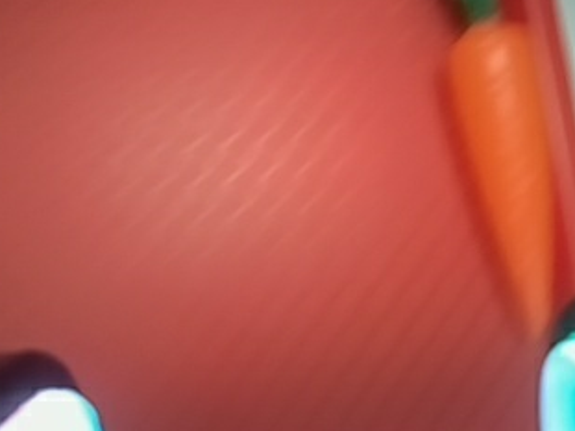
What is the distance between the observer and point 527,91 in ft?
0.666

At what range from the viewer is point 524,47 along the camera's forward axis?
0.204 metres

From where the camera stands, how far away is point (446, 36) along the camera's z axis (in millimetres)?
228

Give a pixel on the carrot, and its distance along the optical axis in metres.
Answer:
(501, 143), 0.205 metres

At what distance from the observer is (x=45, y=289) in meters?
0.221

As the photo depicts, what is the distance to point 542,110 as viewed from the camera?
0.671ft

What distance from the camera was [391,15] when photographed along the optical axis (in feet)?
0.749

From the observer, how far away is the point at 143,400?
0.219m
